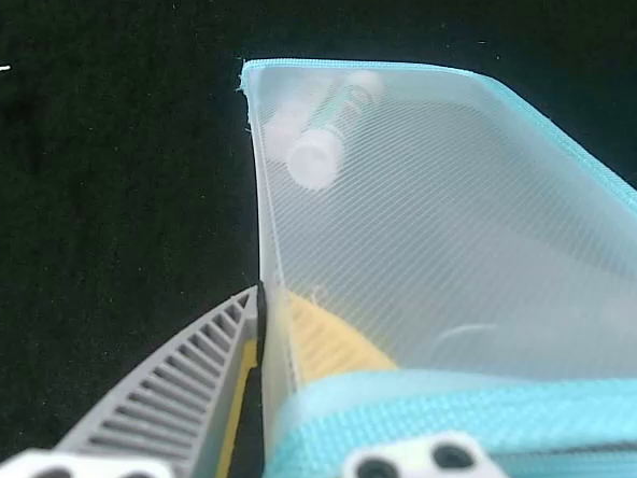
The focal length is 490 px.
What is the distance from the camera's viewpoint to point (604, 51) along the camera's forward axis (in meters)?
0.265

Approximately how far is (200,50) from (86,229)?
0.105 metres

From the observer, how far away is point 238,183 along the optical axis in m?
0.239

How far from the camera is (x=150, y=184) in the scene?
238mm

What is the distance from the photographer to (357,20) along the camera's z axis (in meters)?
0.258

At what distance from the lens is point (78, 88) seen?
24.0cm

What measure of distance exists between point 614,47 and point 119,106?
0.860 ft

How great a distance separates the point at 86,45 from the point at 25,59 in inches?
1.20

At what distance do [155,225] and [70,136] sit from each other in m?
0.060

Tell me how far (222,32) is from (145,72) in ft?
0.142

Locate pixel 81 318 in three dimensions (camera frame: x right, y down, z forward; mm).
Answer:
(-112, 37, 231)

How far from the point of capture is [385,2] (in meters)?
0.259

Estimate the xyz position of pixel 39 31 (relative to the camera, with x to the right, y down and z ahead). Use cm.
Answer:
(-13.8, -10.3, 24.1)

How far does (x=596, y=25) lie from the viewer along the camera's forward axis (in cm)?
26.4

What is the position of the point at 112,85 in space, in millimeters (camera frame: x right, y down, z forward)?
(-101, -76, 241)

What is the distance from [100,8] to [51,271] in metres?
0.132

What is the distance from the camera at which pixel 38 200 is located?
235 mm

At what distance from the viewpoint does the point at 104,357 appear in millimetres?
230
